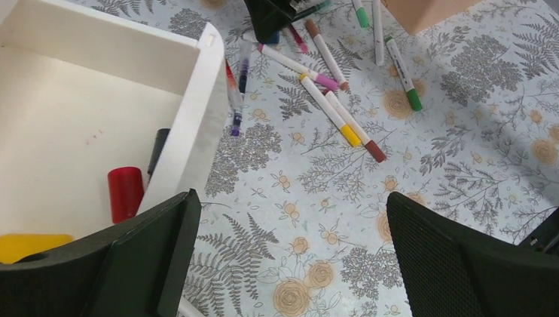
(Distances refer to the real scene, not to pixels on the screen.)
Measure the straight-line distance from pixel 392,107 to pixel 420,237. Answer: Straight line: 37.0 cm.
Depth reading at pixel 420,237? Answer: Its depth is about 10.5 cm.
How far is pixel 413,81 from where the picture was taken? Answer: 46.2 cm from the camera.
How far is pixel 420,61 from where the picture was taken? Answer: Maybe 47.5 cm.
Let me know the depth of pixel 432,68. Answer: Approximately 47.2 cm.
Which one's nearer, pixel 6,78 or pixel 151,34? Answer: Pixel 151,34 is nearer the lens.
